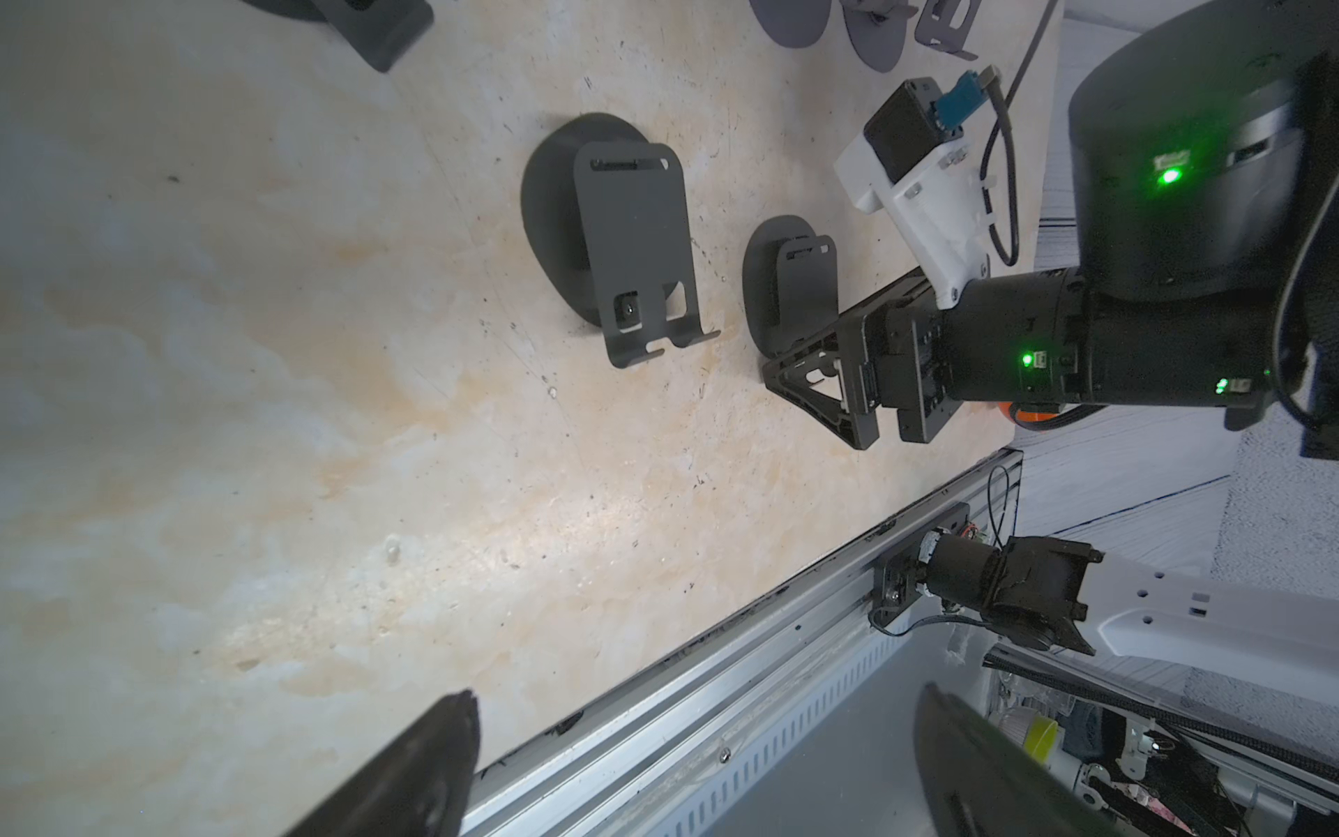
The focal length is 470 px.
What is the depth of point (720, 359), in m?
0.274
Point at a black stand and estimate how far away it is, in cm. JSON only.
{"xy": [602, 184], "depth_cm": 19.0}
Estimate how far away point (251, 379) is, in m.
0.147
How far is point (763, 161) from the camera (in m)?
0.271
